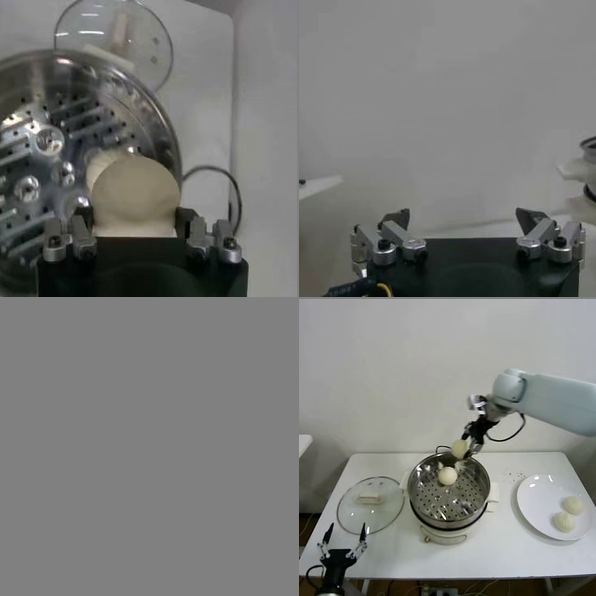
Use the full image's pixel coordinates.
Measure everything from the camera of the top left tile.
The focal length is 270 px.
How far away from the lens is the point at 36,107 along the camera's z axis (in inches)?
14.96

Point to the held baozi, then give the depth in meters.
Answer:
(132, 193), 0.226 meters

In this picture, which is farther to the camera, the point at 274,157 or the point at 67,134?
the point at 274,157

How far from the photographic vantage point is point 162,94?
631 millimetres

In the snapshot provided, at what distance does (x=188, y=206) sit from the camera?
1.865ft

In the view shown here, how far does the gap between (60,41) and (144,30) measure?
0.208 m

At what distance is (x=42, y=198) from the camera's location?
1.146 ft

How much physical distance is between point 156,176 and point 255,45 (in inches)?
22.65

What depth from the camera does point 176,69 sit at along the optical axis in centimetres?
66.4

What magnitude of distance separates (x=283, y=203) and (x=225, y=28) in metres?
0.505

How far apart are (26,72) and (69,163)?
0.457 ft

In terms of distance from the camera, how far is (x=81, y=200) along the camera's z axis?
36.6 cm

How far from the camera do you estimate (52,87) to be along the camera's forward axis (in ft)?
1.297

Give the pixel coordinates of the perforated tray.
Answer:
(14,185)

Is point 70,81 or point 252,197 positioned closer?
point 70,81

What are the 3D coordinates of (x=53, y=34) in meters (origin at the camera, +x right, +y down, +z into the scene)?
(-0.216, -0.258, 0.591)

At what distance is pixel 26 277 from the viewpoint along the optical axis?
30.9 centimetres

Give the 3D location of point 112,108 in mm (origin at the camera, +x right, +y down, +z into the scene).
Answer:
(-56, -62, 412)

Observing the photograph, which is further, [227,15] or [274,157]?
[227,15]
